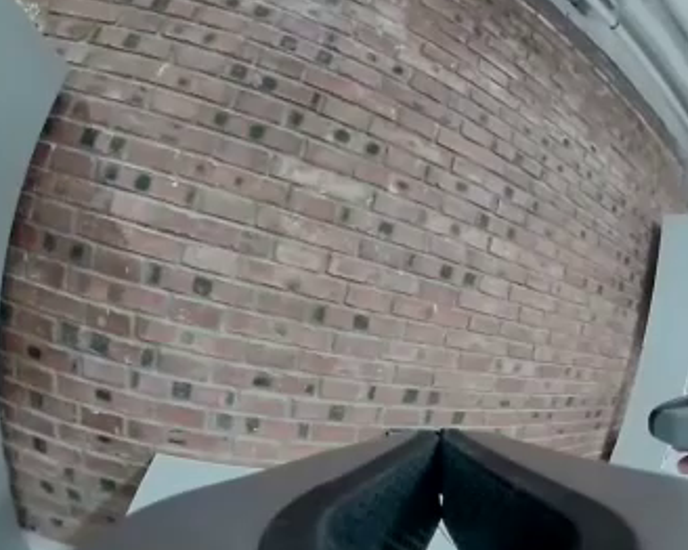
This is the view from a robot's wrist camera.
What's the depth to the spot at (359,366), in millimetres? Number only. 770
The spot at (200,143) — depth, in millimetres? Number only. 672
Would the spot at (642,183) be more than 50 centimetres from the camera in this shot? yes
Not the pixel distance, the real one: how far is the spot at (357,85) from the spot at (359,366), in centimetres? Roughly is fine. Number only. 69
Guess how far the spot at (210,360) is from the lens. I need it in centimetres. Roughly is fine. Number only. 70
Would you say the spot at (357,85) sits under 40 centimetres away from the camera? no
